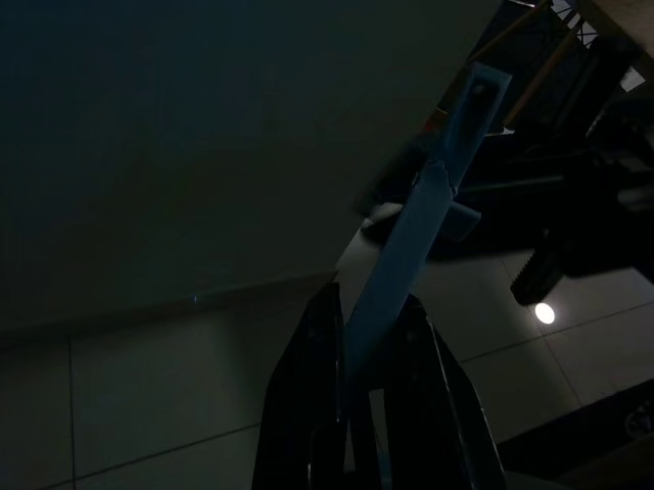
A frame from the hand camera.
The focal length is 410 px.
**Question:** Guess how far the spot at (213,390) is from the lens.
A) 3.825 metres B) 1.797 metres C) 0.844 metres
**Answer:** C) 0.844 metres

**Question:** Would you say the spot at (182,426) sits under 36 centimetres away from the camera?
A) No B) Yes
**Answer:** A) No

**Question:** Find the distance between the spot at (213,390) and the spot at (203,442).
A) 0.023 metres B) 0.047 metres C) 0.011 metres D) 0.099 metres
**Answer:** D) 0.099 metres

